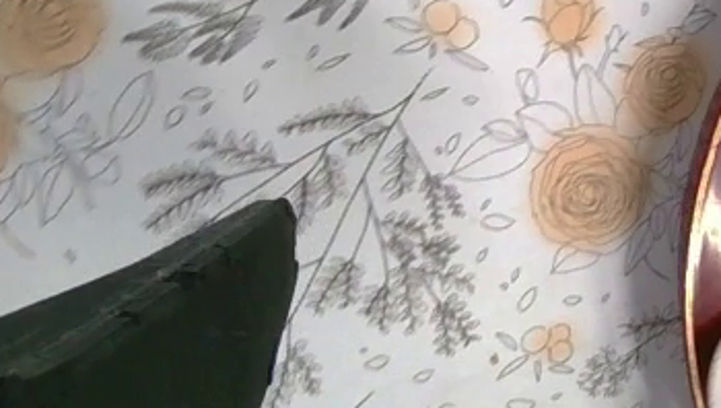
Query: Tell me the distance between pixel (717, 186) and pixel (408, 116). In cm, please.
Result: About 10.2 centimetres apart.
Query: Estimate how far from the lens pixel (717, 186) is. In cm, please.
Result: Maybe 27.1 centimetres.
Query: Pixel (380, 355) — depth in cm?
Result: Close to 28.4 centimetres.
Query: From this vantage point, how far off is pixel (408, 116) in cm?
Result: About 26.4 centimetres from the camera.
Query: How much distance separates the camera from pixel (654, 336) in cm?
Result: I'd say 28.8 centimetres.
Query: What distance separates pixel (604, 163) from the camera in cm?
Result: The depth is 27.1 centimetres.
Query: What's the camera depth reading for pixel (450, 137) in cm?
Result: It's about 26.7 centimetres away.
